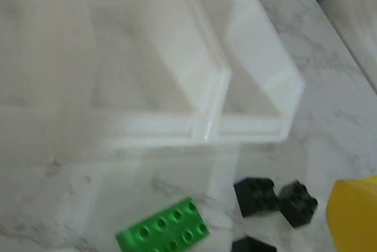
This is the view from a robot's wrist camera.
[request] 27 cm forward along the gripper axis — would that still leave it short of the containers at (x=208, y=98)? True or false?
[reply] false
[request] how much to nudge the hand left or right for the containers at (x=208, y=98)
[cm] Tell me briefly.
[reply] Approximately 4.5 cm right.
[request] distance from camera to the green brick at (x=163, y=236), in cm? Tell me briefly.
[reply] The depth is 23.8 cm.
